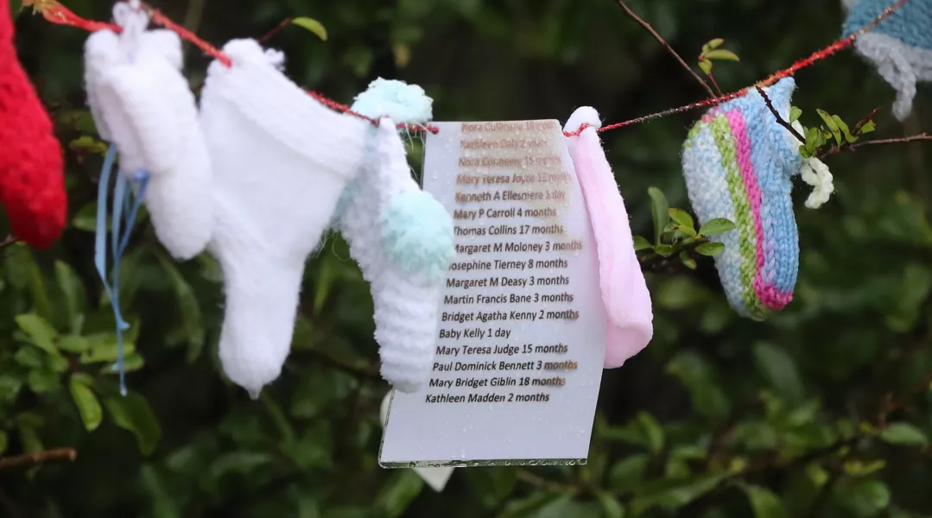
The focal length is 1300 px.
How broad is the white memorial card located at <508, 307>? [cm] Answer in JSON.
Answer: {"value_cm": 6.4}
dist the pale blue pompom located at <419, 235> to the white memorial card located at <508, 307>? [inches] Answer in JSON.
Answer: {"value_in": 2.6}
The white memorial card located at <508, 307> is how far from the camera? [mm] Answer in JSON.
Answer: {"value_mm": 510}
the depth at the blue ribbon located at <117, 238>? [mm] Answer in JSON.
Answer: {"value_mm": 478}
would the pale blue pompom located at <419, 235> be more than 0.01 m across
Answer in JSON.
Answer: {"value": true}
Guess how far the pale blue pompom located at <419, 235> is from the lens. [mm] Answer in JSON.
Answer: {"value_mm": 460}
